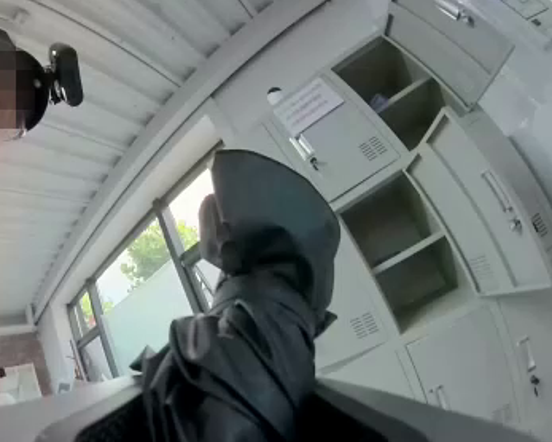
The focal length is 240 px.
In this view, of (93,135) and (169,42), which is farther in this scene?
(93,135)

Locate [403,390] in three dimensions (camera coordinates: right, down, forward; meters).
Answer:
(0.404, 0.490, 0.586)

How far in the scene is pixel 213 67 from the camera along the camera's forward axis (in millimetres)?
1563

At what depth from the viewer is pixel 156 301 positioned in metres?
2.10

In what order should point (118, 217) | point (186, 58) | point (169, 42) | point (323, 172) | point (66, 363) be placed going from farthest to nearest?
1. point (66, 363)
2. point (118, 217)
3. point (186, 58)
4. point (169, 42)
5. point (323, 172)

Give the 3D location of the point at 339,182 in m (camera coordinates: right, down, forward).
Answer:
(0.204, -0.127, 0.781)

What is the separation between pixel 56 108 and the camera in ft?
3.96

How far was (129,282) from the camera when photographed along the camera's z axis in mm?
2298

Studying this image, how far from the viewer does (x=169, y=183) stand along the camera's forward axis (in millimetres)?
2061

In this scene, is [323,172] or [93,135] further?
[93,135]

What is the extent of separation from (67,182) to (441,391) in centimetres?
272.6

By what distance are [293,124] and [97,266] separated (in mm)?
2906

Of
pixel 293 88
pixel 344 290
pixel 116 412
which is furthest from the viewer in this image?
pixel 293 88

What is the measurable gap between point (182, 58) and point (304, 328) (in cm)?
197.5

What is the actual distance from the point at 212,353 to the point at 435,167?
699 millimetres

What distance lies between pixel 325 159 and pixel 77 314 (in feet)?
13.11

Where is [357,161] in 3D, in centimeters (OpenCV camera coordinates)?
(25.9, -19.3, 76.8)

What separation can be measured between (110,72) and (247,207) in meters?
1.88

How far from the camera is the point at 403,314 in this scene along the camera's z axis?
0.86m

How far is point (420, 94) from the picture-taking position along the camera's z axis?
81.7 centimetres

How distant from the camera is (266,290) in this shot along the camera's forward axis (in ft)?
0.34

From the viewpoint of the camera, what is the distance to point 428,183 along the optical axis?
646mm

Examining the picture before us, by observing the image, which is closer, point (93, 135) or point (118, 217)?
point (93, 135)
